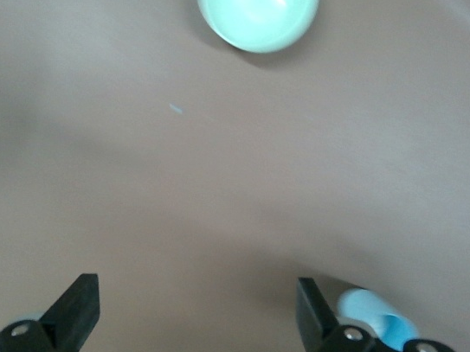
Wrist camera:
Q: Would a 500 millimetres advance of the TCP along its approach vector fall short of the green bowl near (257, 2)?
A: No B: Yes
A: A
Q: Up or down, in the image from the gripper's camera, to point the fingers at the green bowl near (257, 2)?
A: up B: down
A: A
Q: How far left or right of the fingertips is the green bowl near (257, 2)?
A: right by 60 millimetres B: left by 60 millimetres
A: A
